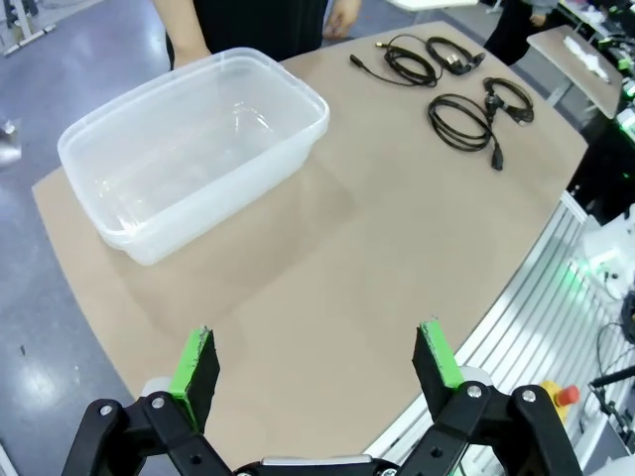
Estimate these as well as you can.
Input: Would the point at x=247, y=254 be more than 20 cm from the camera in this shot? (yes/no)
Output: Yes.
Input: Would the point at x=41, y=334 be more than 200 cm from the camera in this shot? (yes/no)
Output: No.
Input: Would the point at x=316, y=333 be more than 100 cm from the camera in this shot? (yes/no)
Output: No.
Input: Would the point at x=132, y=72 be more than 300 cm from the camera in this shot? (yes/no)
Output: No.
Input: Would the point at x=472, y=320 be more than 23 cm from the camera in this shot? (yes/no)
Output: Yes.
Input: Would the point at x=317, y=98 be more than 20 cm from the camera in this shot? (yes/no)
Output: Yes.
